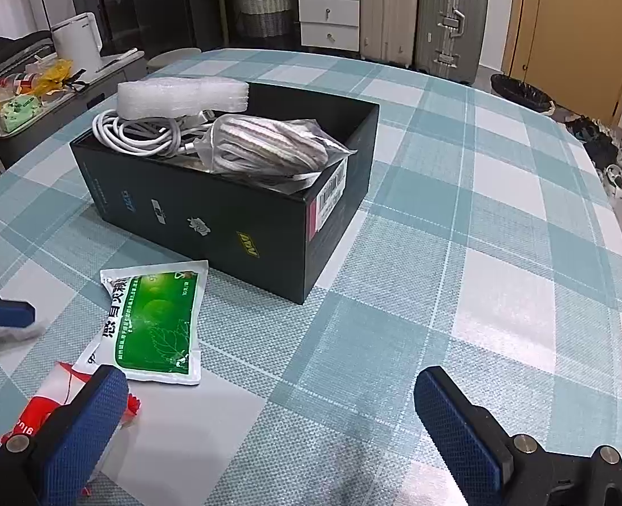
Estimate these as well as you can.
So is the black box at (x=231, y=214) further from the camera than 10 centimeters, would you say? Yes or no? yes
How far is the spot at pixel (x=474, y=136) from me, looking through this camera? Reply in plain English. Depth: 35.3 centimeters.
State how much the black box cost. I can't tell the black box's price from the photo.
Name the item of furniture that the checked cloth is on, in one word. Table
How far is the black box at (x=231, y=214) from the spot at pixel (x=451, y=53)? Reply in plain English. Just about 182.1 centimeters.
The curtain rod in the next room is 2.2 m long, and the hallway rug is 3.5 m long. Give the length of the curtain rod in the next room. The curtain rod in the next room is 2.2 m long.
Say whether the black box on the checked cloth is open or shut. The black box is open.
The spot at pixel (x=143, y=97) — depth? Reply in plain English. Somewhere near 18.3 centimeters.
